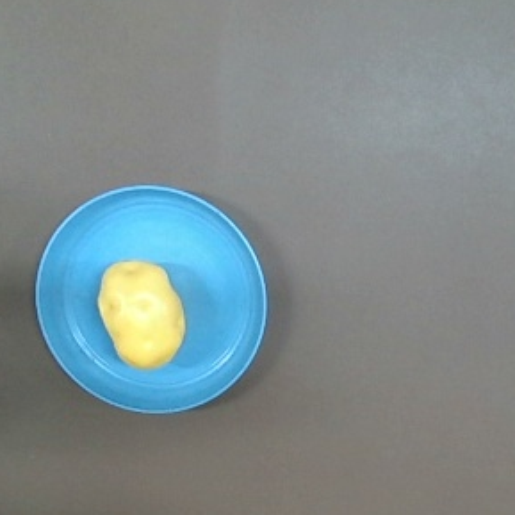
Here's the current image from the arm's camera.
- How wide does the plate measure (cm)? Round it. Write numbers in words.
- twenty centimetres
